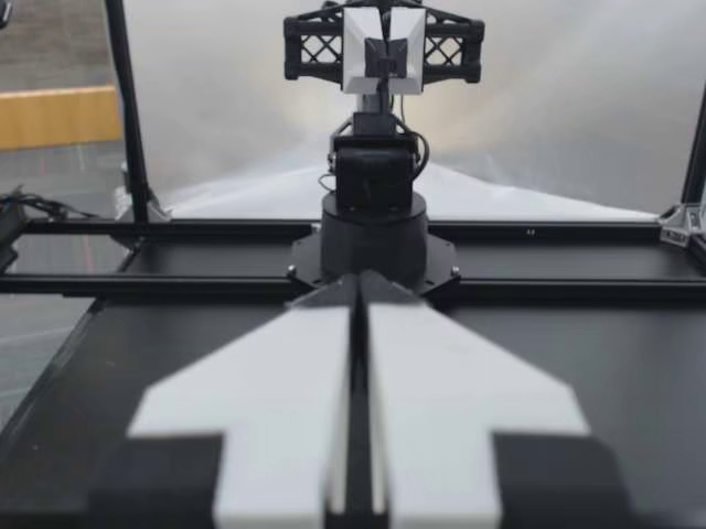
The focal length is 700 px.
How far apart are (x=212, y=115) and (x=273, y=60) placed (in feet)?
0.339

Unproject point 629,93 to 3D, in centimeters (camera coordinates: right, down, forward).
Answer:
(32.7, -21.3, 82.0)

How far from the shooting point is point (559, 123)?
857 millimetres

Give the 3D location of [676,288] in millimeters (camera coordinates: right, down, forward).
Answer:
(315, 13, 675)

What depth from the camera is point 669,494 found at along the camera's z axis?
1.531 feet

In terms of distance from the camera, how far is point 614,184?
87.3cm

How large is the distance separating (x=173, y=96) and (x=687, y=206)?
24.58 inches

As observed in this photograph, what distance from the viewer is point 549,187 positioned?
0.897 metres

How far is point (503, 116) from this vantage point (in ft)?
2.856

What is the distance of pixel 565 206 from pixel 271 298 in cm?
40.3

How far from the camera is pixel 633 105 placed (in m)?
0.825

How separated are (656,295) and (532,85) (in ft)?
1.013

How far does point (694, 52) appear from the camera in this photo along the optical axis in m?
0.780

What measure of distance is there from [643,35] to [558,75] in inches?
3.90

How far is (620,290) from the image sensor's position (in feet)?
2.229

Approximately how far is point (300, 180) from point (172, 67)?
0.685 ft

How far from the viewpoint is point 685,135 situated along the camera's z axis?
32.38 inches

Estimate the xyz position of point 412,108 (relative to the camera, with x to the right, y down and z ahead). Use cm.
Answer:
(7.9, -21.2, 89.3)
